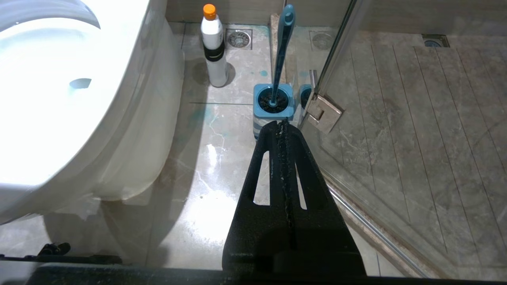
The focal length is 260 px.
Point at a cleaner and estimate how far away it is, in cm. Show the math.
Position in the image: (212, 29)
Opposite edges: (204, 46), (224, 43)
Span in the image = √((224 − 204)² + (46 − 43)²) = 20 px
Actual span ≈ 5.4 cm
Distance = focal length × actual span / span in the image = 260 × 5.4 / 20 = 70.2 cm
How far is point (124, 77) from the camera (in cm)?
37.6
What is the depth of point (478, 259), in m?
0.62
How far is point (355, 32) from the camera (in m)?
0.33
